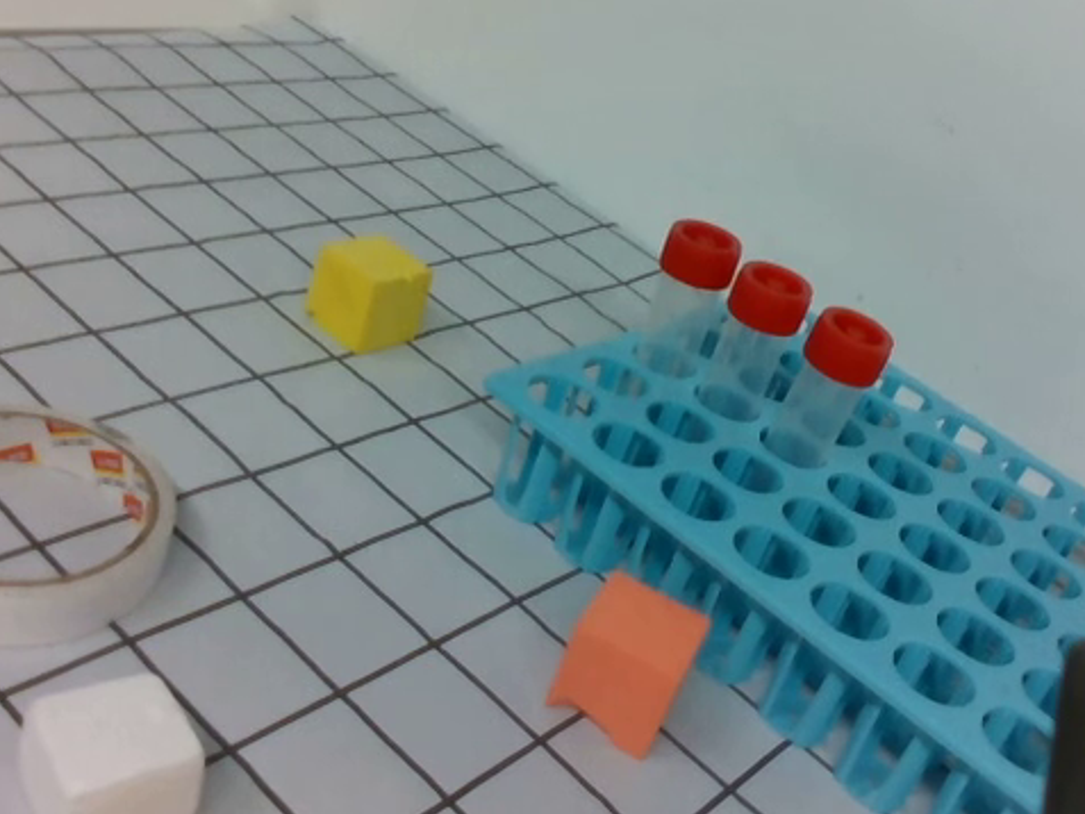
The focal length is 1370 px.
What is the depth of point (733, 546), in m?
0.45
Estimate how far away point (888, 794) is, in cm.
43.1
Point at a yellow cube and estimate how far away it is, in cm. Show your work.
Position in the image: (369, 285)
Edges: (352, 348), (384, 237)
Size in the image = √((384 - 352)² + (348 - 237)²) = 116 px
Physical size ≈ 4.9 cm
Depth = focal length × physical size / size in the image = 1370 × 4.9 / 116 = 57.9 cm
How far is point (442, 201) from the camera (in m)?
0.71
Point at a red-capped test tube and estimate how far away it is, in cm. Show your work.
Position in the image: (849, 346)
Edges: (790, 462), (864, 316)
Size in the image = √((864 - 790)² + (462 - 316)²) = 164 px
Physical size ≈ 6.0 cm
Depth = focal length × physical size / size in the image = 1370 × 6.0 / 164 = 50.1 cm
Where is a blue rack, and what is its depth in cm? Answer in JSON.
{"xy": [910, 585], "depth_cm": 47.4}
